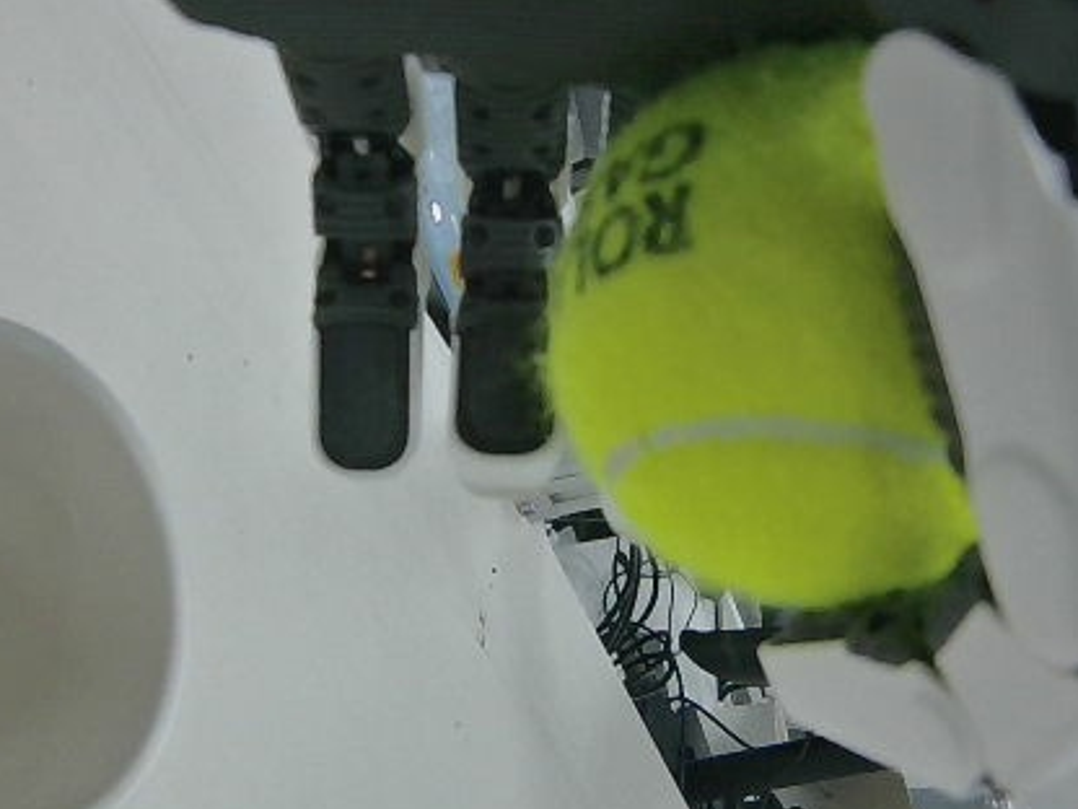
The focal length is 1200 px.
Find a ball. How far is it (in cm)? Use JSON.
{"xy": [739, 387], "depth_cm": 10.3}
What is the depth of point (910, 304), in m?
0.10
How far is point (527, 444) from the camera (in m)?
0.19
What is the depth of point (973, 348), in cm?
8.4
